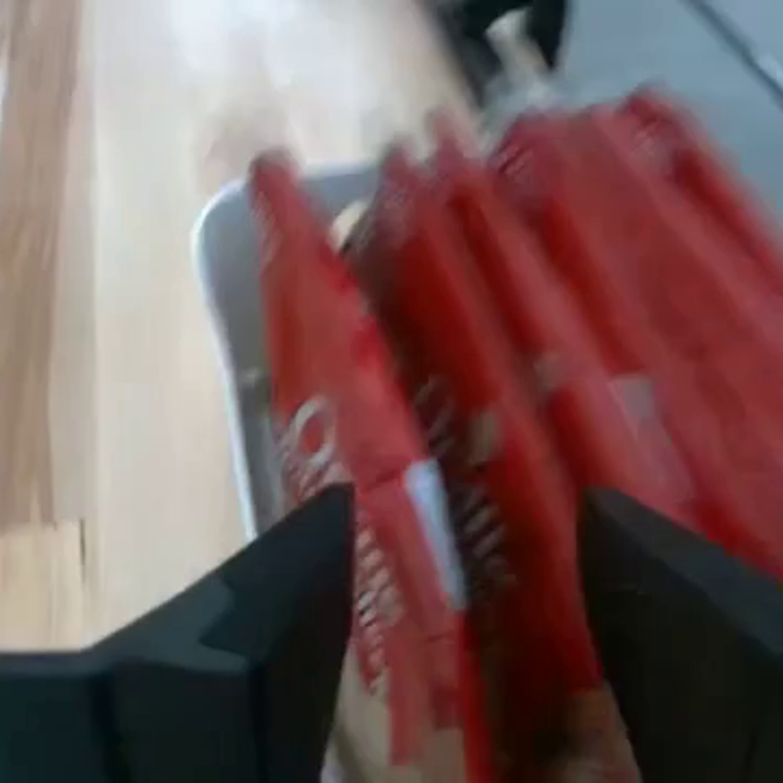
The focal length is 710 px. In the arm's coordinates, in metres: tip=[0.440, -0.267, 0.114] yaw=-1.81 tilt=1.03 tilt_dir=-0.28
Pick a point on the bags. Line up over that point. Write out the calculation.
Bags: at (416, 523)
Spot straight below the gripper: (416, 706)
Error right in the picture ≈ -0.009 m
Error up in the picture ≈ -0.004 m
Picture right, in the arm's axes = (cos(yaw), sin(yaw)) = (cos(-1.81), sin(-1.81)) = (-0.237, -0.972)
Picture up, in the arm's axes = (-sin(yaw), cos(yaw)) = (0.972, -0.237)
Move = error right * picture right + error up * picture up = -0.009 * (-0.237, -0.972) + (-0.004) * (0.972, -0.237) = (-0.002, 0.010) m
New position = tip + move = (0.440, -0.267) + (-0.002, 0.010) = (0.438, -0.257) m
Length of the move = sqrt((-0.002)^2 + 0.010^2) = 0.010 m
Lined up before the move (within 0.02 m)? 0.010 < 0.02, so yes
